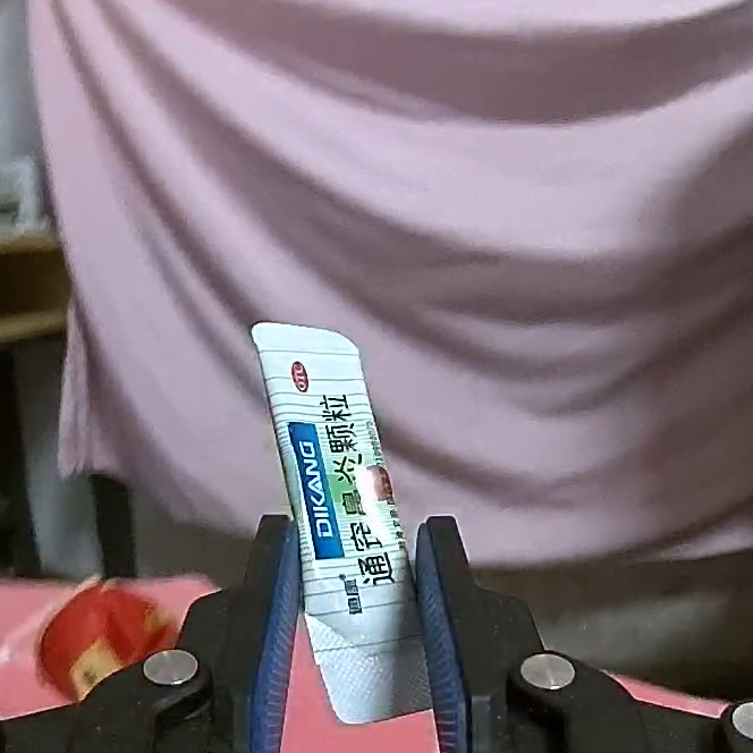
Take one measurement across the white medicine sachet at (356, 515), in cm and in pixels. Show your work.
Actual size ≈ 1.9 cm
Opposite edges: (297, 526), (396, 508)
Apparent size = sqrt((396 - 297)^2 + (526 - 508)^2) = 101 px
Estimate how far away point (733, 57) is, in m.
0.786
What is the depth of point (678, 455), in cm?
87.4
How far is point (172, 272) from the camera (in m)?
1.057
